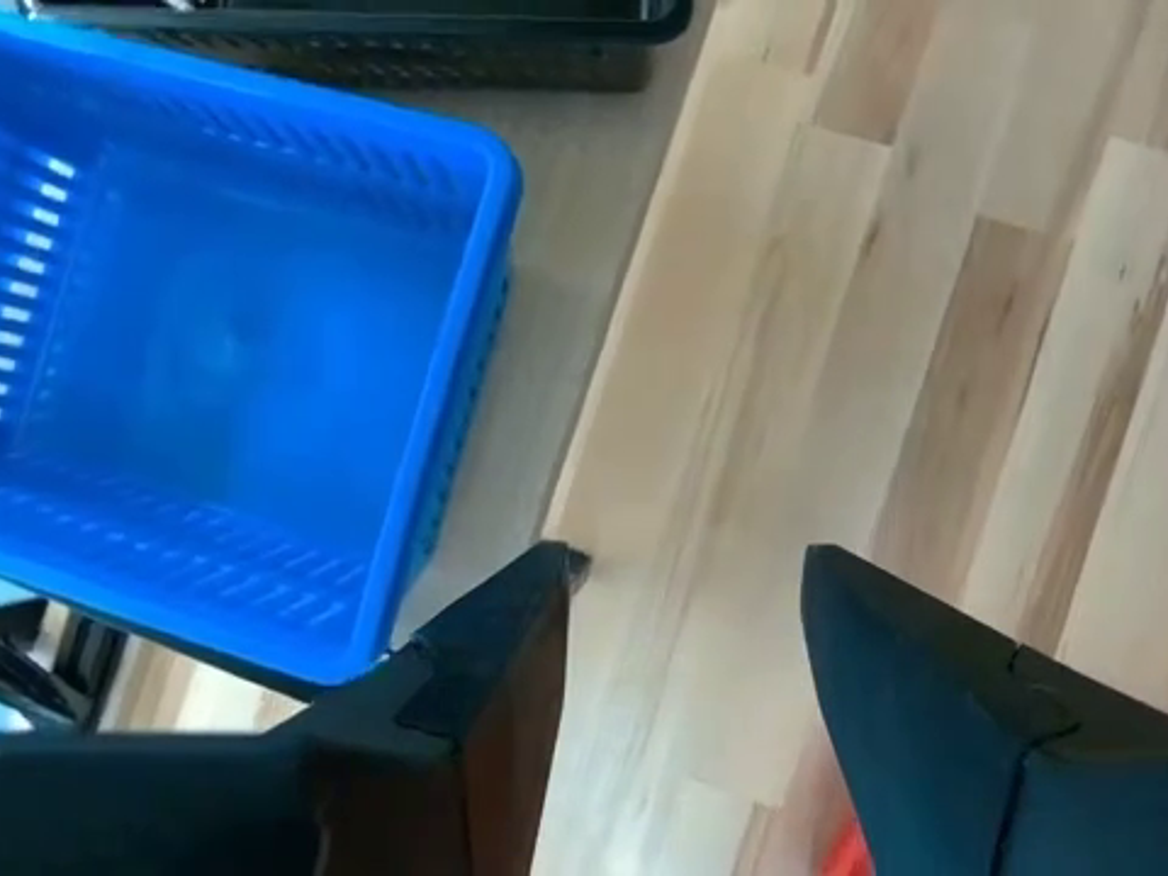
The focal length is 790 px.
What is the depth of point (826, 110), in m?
0.360
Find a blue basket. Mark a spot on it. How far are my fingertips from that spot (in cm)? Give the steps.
Where the fingertips would meet: at (701, 583), depth: about 11.0 cm
Blue basket: at (164, 366), depth: about 21.7 cm
Ahead = object depth - fingertip depth = 21.7 - 11.0 = 10.7 cm
Right of the fingertips: about -13.9 cm
Down from the fingertips: about -4.1 cm
Total distance = sqrt(ahead^2 + right^2 + down^2) = sqrt(10.7^2 + (-13.9)^2 + (-4.1)^2) = 18.0 cm
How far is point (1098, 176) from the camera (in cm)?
34.6
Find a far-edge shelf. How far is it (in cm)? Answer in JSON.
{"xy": [573, 290], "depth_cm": 21.8}
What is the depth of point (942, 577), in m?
0.346
